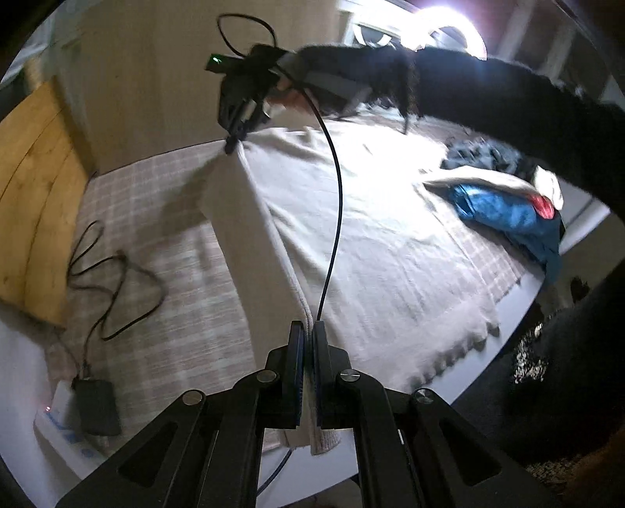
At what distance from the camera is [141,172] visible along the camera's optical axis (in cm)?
36.5

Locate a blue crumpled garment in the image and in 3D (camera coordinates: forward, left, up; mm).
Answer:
[504, 211], at (425, -461, 122)

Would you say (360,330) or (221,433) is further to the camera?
(360,330)

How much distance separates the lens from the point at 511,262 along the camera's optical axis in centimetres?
42.9

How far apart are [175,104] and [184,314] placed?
408 millimetres

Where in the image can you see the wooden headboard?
(35, 195)

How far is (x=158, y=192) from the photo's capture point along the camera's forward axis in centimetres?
34.5

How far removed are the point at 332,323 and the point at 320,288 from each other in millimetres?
47

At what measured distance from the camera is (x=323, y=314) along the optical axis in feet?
0.93

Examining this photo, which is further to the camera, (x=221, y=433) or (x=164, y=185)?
(x=164, y=185)

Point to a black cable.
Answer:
[117,281]

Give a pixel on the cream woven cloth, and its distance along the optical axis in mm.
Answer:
(371, 235), 365 mm

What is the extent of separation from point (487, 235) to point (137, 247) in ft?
2.27

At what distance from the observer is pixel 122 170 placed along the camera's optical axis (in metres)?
0.36

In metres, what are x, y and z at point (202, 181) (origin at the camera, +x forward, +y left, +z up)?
(0.372, 0.189, 0.142)

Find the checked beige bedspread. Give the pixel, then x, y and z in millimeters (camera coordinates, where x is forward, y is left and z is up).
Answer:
(188,313), at (258, 147, -60)

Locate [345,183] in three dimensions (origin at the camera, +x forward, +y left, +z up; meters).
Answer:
(0.420, -0.063, 0.145)

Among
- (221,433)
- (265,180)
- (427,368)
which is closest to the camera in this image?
(221,433)

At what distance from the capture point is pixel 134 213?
315 millimetres

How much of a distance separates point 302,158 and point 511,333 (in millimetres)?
539

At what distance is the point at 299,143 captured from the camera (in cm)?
45.7

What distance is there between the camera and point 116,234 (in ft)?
0.95
